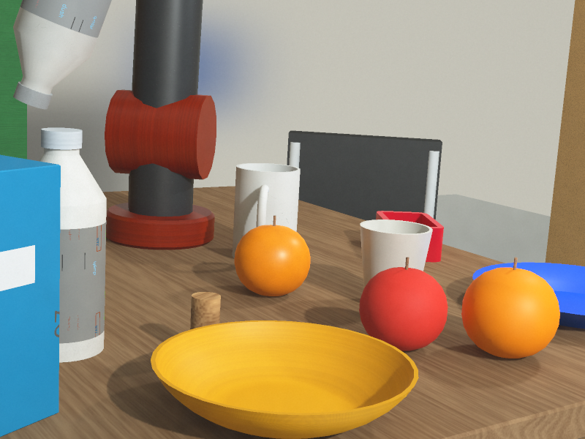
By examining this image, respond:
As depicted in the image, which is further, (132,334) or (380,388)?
(132,334)

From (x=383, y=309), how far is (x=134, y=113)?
0.458 m

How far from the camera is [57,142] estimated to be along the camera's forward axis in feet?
2.169

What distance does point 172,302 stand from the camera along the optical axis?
84.5 cm

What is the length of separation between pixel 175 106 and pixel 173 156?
0.058m

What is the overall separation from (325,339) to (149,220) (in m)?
0.423

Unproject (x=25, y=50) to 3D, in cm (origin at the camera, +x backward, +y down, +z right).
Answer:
(-74.3, -13.9, -22.0)

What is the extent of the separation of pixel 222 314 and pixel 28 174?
1.049 ft

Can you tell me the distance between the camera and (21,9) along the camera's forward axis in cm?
74.1

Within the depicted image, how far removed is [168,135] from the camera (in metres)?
1.035

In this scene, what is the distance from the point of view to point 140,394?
623 mm

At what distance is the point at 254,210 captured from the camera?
1.002 meters

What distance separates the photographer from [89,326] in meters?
0.683

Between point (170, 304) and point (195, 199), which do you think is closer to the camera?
point (170, 304)

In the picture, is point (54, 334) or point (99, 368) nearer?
point (54, 334)

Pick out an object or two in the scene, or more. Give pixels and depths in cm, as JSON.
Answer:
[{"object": "bottle", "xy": [54, 43], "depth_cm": 73.3}, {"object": "bowl", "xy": [284, 377], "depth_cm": 65.7}, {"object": "mug", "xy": [265, 197], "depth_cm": 96.7}]

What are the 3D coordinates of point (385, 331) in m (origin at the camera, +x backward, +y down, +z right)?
(-0.721, 0.090, 0.074)

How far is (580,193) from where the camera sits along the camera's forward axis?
2056 mm
